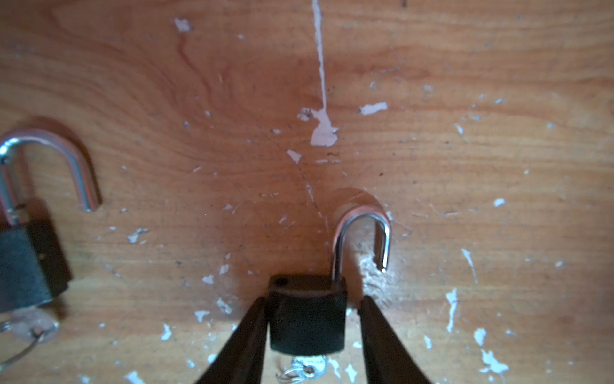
**Question:** how far apart the key @ (x=307, y=365) and the small black padlock @ (x=307, y=319)
[mm] Reply in plain English.
**Answer:** Straight-line distance, the key @ (x=307, y=365) to the small black padlock @ (x=307, y=319): 39 mm.

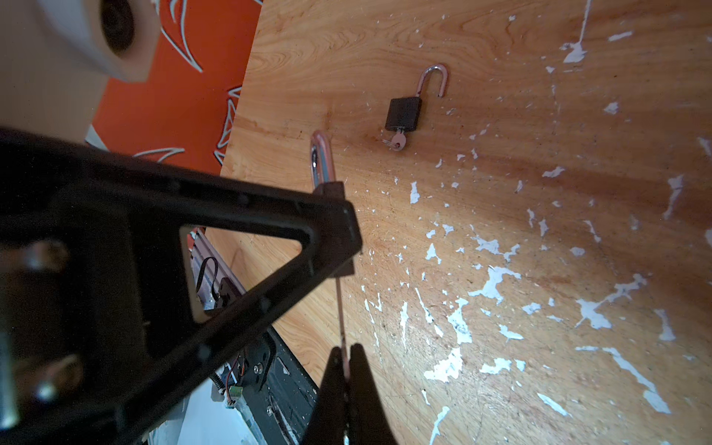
**Question:** how far apart point (x=277, y=39) and point (x=438, y=323)
[mm] Tell me briefly.
**Answer:** Straight-line distance, point (x=277, y=39) to point (x=438, y=323): 505 mm.

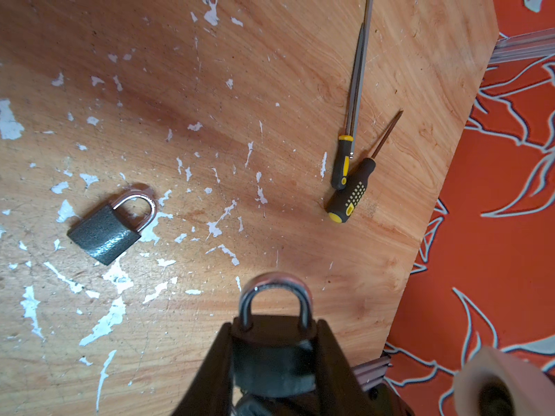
**Question:** how far apart point (x=507, y=100) and the padlock @ (x=272, y=361)
[mm] Tell me briefly.
**Answer:** Straight-line distance, point (x=507, y=100) to the padlock @ (x=272, y=361): 741 mm.

